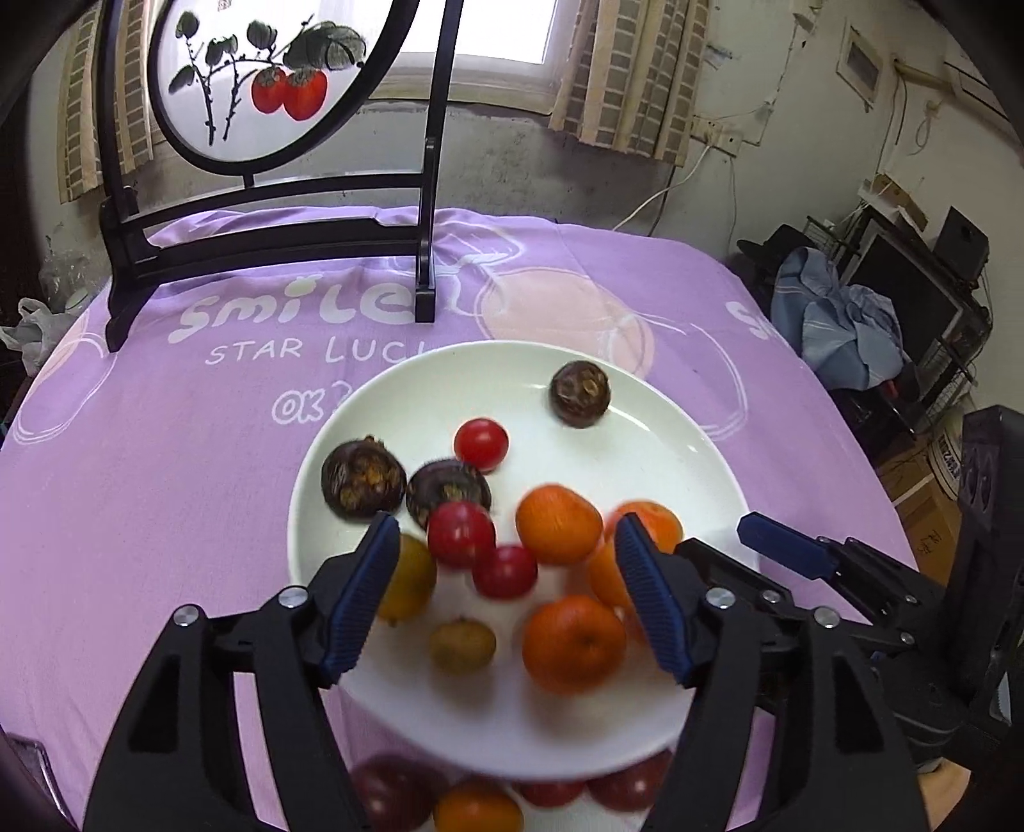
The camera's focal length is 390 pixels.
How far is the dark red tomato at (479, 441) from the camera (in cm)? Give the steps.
Real span ≈ 3.0 cm
Endpoints: (458, 429), (505, 456)
Apparent span = √((505 - 458)² + (456 - 429)²) = 54 px
Depth = focal length · real span / apparent span = 390 · 3.0 / 54 = 21.7 cm
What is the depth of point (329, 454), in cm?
18.3
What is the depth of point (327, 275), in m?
0.34
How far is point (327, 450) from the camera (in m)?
0.19
